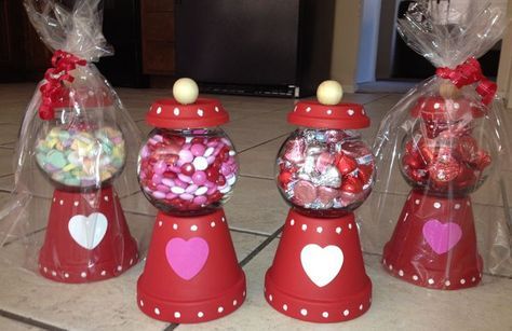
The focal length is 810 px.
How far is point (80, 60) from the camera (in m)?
0.93
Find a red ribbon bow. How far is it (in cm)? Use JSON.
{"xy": [57, 82], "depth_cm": 91.7}
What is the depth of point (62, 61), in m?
0.92
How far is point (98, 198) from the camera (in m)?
0.93
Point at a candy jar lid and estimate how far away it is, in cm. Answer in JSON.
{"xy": [186, 109], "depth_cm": 80.5}
